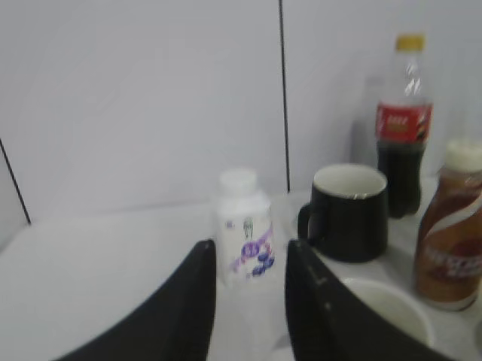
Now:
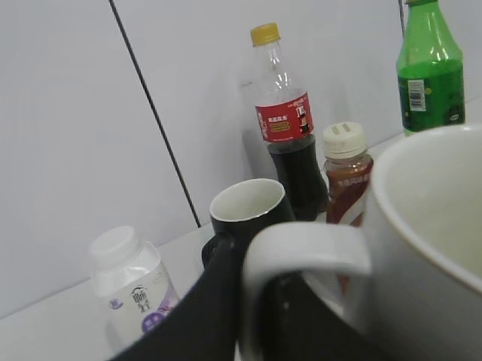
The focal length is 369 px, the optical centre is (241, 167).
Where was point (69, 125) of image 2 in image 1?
[215, 75]
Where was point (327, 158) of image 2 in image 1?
[446, 166]
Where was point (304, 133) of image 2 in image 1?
[418, 139]
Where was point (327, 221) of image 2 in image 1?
[422, 222]
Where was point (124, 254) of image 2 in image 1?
[246, 190]
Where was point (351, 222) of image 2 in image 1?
[446, 227]
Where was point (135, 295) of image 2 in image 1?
[245, 223]
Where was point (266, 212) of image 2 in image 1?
[363, 197]
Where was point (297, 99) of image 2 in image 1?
[421, 108]
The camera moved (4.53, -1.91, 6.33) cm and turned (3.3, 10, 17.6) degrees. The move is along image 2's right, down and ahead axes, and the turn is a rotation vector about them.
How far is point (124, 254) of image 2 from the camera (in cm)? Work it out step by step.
Same point in image 1: (246, 190)
Lens distortion: small
Without the rotation = (246, 190) rotated by (-3.3, -10, -17.6) degrees = (192, 219)
Parallax in x = 192 - 124 = 68 px
Pixels from centre = 192 - 241 = -49 px
Depth = (focal length * move right - pixels from centre * move ahead) / parallax = (369 * 4.53 - (-49) * 6.33) / 68 = (1671.57 - (-310.17)) / 68 = 1981.74 / 68 = 29.1 cm
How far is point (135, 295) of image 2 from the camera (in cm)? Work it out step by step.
Same point in image 1: (245, 223)
Lens distortion: small
Without the rotation = (245, 223) rotated by (-3.3, -10, -17.6) degrees = (201, 251)
Parallax in x = 201 - 135 = 66 px
Pixels from centre = 201 - 241 = -40 px
Depth = (focal length * move right - pixels from centre * move ahead) / parallax = (369 * 4.53 - (-40) * 6.33) / 66 = (1671.57 - (-253.2)) / 66 = 1924.77 / 66 = 29.2 cm
